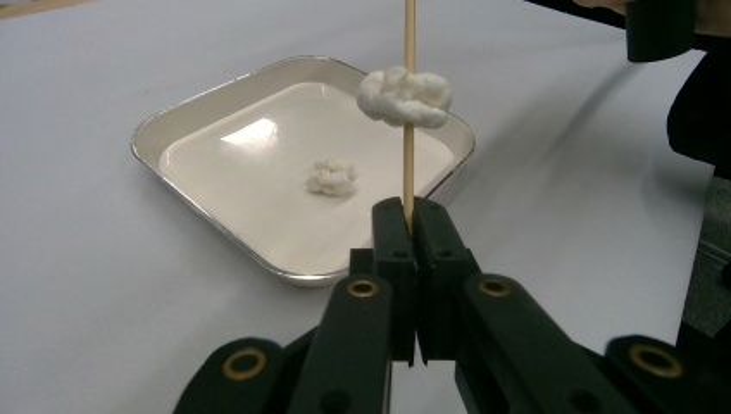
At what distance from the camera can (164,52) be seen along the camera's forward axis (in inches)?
11.69

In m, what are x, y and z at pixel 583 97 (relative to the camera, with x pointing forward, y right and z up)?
(0.302, 0.177, 0.089)

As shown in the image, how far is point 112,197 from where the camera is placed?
19.1 centimetres

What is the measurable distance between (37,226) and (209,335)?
0.106 m

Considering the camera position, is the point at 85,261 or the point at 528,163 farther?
the point at 528,163

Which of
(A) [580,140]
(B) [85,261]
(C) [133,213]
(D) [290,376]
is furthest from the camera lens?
(A) [580,140]

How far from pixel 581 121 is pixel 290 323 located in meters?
0.253

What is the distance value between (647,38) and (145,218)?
24.4 centimetres

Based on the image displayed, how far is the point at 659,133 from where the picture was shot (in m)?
0.272

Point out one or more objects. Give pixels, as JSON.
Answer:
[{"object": "thin wooden skewer", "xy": [411, 163]}]

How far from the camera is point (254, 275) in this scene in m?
0.167

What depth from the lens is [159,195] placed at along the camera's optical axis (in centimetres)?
19.4

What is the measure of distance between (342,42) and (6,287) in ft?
0.945

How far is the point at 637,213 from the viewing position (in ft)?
0.701

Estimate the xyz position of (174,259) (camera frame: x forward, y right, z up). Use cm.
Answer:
(16.9, -8.6, -2.4)

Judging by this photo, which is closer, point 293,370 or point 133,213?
point 293,370

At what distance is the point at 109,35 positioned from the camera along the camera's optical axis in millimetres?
310

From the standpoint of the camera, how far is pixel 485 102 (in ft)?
0.932
